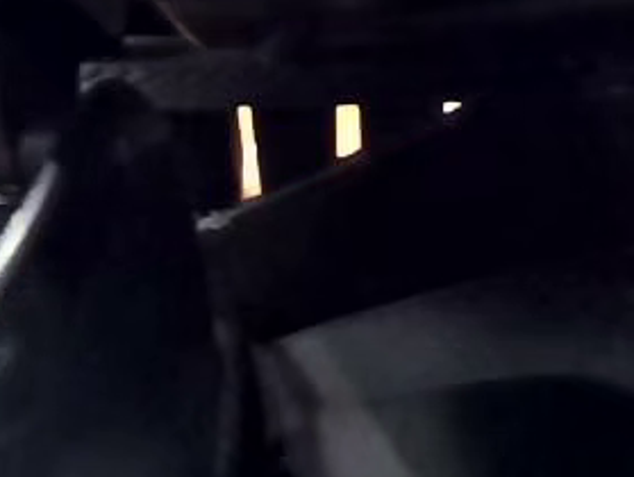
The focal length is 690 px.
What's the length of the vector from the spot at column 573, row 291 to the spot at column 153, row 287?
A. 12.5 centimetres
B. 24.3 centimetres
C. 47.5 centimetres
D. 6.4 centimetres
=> D
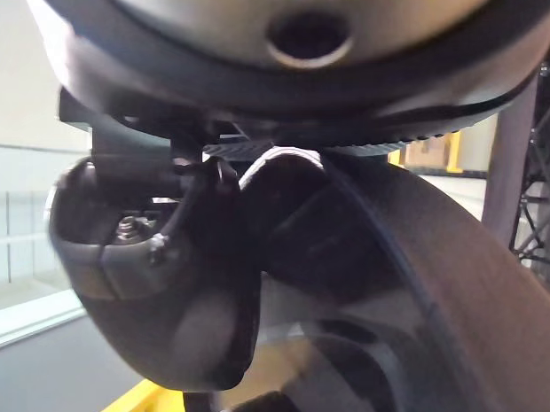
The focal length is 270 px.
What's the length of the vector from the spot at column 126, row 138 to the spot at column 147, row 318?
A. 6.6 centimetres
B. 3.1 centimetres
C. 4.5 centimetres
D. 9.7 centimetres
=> C
